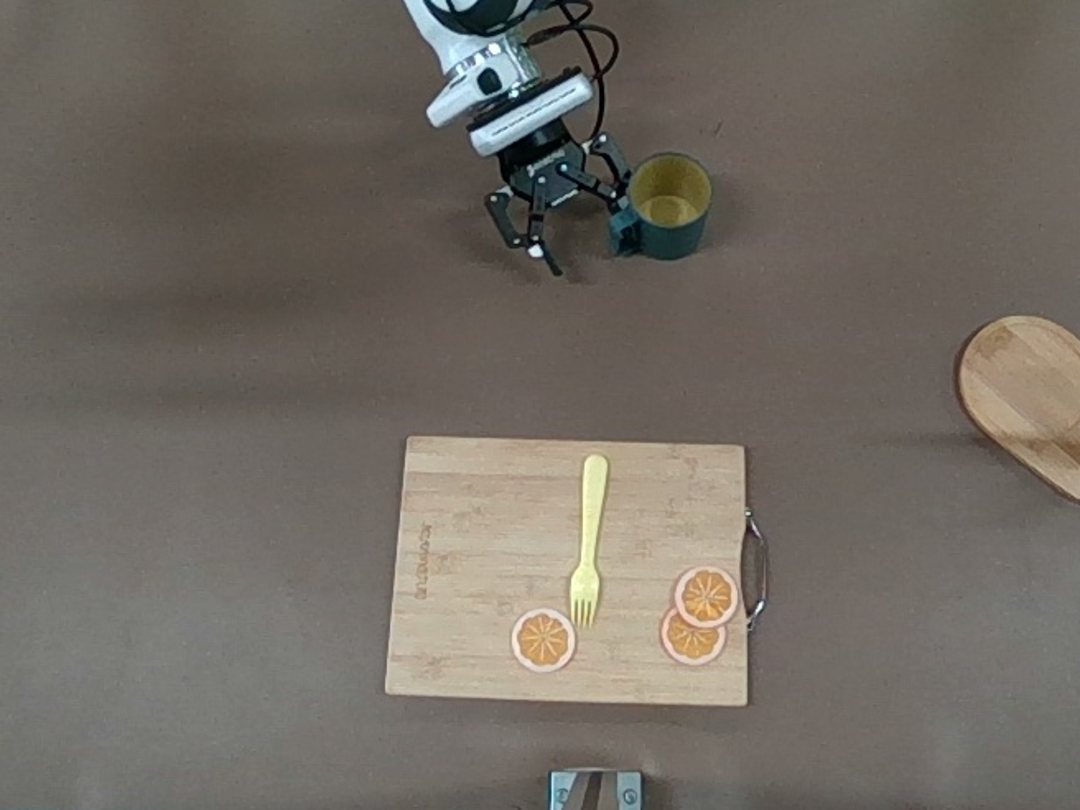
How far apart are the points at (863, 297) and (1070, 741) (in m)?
0.446
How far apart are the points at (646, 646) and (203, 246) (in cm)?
61.7
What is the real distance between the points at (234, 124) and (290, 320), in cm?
24.4
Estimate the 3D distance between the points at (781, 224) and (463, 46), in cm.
38.5
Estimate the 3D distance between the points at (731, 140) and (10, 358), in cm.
79.1
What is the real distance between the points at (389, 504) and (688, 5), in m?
0.646
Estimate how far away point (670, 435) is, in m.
1.072
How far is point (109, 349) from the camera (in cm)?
112.0
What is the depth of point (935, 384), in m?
1.090
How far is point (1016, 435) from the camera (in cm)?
106.1
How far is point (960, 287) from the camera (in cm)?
112.3
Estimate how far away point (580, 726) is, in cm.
98.0
